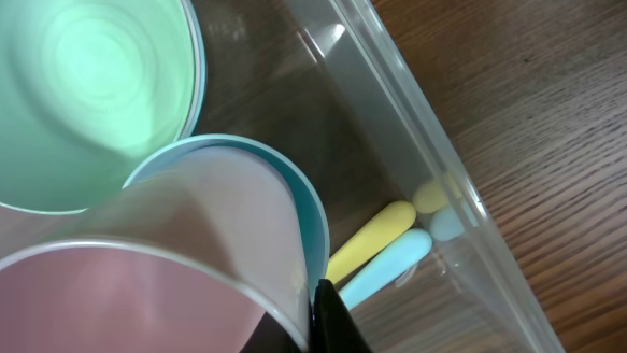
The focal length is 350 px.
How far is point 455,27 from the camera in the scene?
0.185 m

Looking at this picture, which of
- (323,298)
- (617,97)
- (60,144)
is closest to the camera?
(323,298)

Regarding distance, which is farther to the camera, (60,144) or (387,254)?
(387,254)

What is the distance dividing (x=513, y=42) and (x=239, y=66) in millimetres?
149

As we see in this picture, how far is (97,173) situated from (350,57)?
14.3 centimetres

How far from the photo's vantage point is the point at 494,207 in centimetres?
21.3

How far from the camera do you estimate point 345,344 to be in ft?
0.198

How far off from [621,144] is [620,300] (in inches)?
4.26

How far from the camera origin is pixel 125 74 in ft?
0.567

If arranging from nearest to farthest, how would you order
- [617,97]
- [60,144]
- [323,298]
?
1. [323,298]
2. [60,144]
3. [617,97]

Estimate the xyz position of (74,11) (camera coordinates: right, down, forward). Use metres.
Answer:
(-0.114, -0.079, 0.163)

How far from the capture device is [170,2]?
15.8cm

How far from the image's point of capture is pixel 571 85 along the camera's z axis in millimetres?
194

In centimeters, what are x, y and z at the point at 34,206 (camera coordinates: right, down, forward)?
(-12.5, 1.3, 15.5)

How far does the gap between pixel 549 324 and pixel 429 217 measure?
116mm

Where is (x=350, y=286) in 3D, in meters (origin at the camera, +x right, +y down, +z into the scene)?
(0.023, 0.068, 0.217)

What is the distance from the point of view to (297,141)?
0.199 m

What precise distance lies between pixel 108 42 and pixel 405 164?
16.9 centimetres

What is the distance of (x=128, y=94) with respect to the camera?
17.5 cm

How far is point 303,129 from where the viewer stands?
0.647 feet

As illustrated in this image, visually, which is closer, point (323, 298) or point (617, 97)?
point (323, 298)

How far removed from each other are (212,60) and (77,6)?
0.065 metres
